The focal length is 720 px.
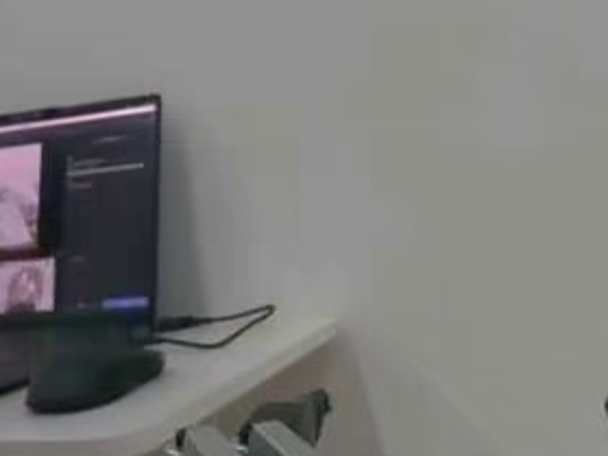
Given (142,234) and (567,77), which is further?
(142,234)

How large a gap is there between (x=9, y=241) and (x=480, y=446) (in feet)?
1.84

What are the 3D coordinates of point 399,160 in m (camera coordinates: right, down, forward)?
(0.099, -0.069, 0.724)

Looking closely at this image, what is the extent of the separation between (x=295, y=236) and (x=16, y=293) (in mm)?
317

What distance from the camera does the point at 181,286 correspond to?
835mm

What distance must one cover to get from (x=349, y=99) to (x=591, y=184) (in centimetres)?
26.1

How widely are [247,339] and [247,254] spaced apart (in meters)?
0.14

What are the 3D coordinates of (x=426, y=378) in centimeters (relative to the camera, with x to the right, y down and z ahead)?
(12.5, 15.3, 72.2)

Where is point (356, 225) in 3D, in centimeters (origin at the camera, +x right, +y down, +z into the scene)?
(5.6, -0.2, 74.6)

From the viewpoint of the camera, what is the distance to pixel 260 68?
0.79m

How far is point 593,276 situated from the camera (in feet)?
2.12

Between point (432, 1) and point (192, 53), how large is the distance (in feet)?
0.90

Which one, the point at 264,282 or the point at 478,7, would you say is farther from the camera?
the point at 264,282

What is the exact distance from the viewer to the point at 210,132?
813mm

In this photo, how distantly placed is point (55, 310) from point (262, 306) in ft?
0.73

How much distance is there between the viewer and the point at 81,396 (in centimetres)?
51.7

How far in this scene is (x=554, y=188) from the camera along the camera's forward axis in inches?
25.99

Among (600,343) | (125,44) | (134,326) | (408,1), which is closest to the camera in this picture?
(600,343)

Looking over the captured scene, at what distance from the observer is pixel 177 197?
0.83m

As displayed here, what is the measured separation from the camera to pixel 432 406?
2.361ft

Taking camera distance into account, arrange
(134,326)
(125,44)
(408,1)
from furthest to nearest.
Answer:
(125,44) → (134,326) → (408,1)

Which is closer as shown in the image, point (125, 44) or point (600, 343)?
point (600, 343)

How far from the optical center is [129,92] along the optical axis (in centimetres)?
85.7
